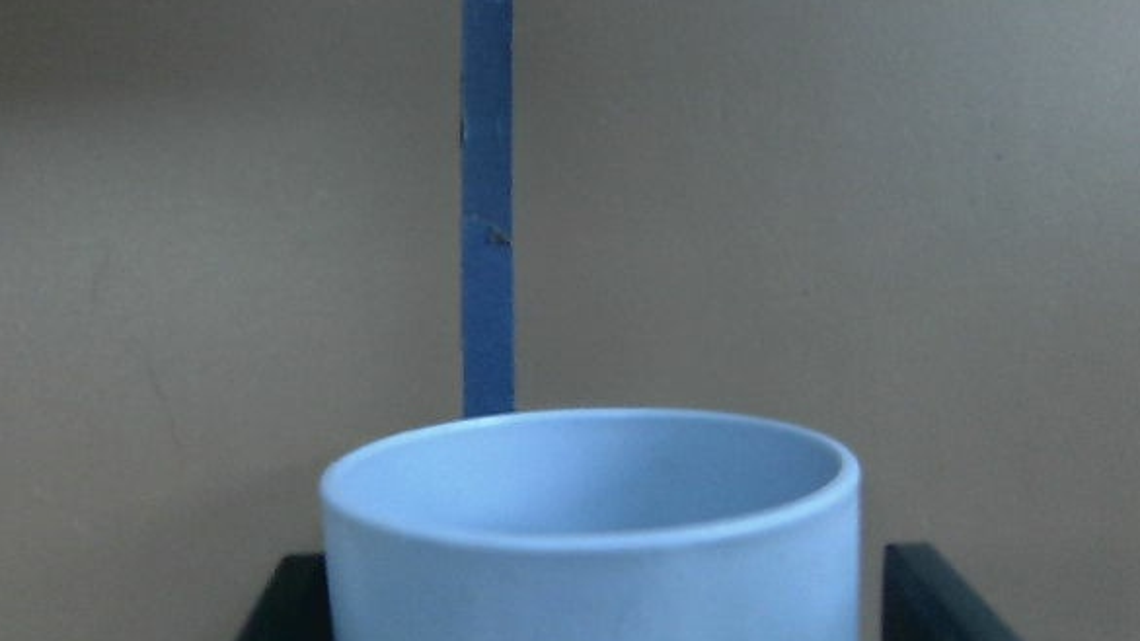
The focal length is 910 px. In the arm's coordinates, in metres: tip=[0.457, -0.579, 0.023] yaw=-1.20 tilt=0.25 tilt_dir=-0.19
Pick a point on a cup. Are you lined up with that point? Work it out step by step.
Cup: pixel (589, 575)
Where the gripper would land: (601, 570)
Error right in the picture ~ -0.011 m
Error up in the picture ~ 0.011 m
Picture right, in the arm's axes = (cos(yaw), sin(yaw)) = (cos(-1.20), sin(-1.20)) = (0.362, -0.932)
Picture up, in the arm's axes = (-sin(yaw), cos(yaw)) = (0.932, 0.362)
Move = error right * picture right + error up * picture up = -0.011 * (0.362, -0.932) + 0.011 * (0.932, 0.362) = (0.006, 0.014) m
Goal = tip + move = (0.457, -0.579) + (0.006, 0.014) = (0.463, -0.565) m
Distance to move = sqrt(0.006**2 + 0.014**2) = 0.015 m
Lined up (within 0.02 m)? 0.015 < 0.02, so yes
